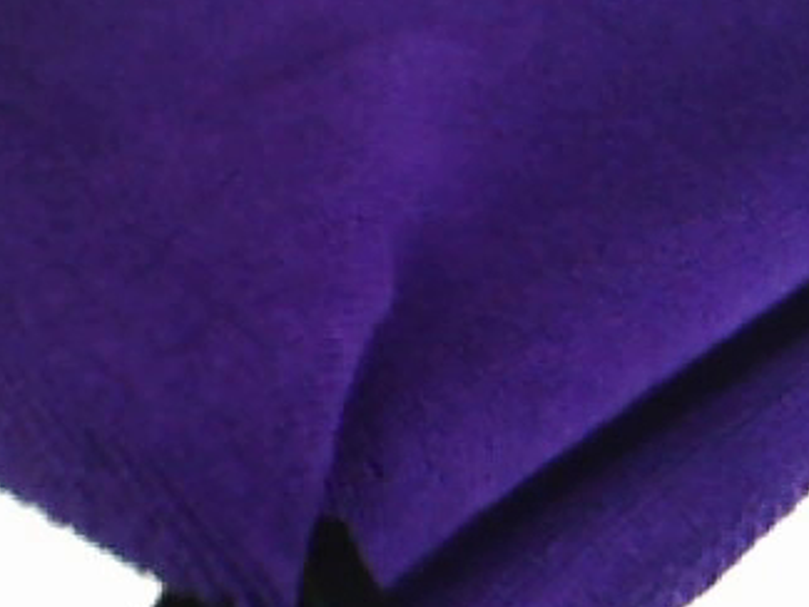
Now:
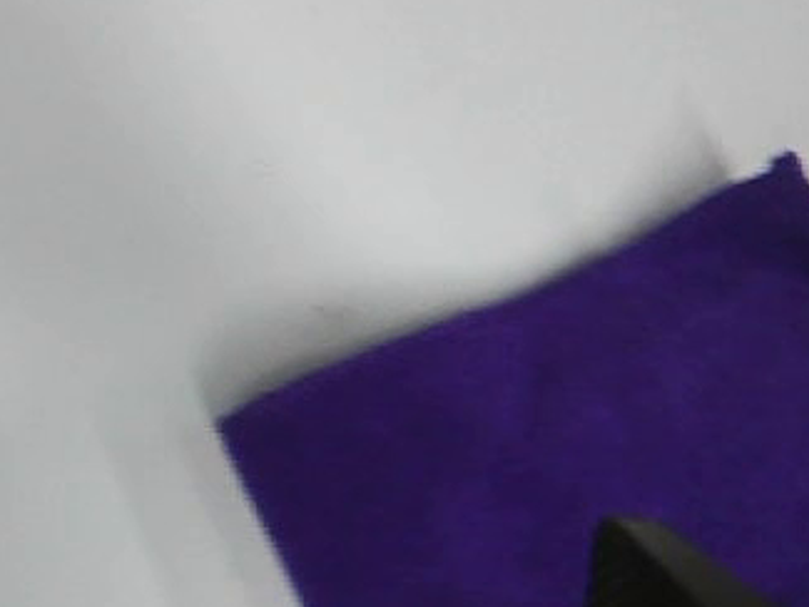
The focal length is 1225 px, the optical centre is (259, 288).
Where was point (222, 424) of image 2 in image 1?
out of view
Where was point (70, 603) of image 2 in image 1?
out of view
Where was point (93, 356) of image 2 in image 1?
out of view
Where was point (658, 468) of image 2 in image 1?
out of view
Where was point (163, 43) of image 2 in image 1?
out of view
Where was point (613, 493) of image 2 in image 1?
out of view
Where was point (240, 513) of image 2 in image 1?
out of view
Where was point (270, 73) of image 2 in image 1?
out of view
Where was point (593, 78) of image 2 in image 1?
out of view
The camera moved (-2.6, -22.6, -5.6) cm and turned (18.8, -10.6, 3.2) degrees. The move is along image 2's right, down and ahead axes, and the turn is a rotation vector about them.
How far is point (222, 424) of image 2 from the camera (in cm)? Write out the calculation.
Same point in image 1: out of view, so can't triangulate
Depth by eye ≈ 29.5 cm
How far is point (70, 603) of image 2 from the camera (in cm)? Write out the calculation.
Same point in image 1: out of view, so can't triangulate
Depth by eye ≈ 28.5 cm
